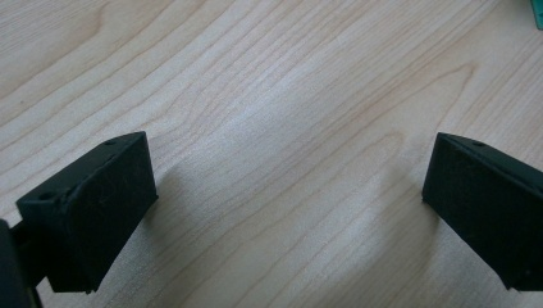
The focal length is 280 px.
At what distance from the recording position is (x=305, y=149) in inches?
3.99

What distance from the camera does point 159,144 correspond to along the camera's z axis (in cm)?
10.2

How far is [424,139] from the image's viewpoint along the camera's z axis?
0.339 ft

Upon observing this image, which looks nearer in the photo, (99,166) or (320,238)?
(99,166)

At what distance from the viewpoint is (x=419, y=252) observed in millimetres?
88

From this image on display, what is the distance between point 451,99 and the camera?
0.361 ft

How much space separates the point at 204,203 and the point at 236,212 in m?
0.011

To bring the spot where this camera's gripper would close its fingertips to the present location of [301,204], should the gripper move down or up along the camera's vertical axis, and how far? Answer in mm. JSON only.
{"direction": "down", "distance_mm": 22}

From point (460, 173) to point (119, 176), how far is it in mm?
86

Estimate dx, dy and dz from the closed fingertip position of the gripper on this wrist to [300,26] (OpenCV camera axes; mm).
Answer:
(8, -52, 16)

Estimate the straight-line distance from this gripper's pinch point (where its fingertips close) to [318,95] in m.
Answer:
0.023

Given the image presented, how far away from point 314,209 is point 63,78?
0.111 m

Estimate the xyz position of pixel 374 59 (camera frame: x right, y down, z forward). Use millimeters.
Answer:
(44, -40, 117)

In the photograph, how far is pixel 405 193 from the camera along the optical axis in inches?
3.76

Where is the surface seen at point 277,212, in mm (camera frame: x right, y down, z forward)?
(2, 19, 93)

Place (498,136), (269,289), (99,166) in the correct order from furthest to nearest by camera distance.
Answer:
1. (498,136)
2. (269,289)
3. (99,166)

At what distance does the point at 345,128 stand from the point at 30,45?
136mm

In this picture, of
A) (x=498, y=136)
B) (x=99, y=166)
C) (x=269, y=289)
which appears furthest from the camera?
(x=498, y=136)

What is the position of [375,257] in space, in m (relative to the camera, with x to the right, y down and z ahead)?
(0.033, 0.033, 0.088)

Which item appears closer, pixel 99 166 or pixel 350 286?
pixel 99 166

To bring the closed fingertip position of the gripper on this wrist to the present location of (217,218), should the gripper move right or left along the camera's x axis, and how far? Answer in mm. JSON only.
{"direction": "left", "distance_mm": 23}

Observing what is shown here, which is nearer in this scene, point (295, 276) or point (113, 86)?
point (295, 276)

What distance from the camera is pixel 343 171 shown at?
0.098 metres

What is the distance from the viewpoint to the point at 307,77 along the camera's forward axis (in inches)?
4.46

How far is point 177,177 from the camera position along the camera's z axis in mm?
97

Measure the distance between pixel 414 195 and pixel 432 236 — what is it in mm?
14
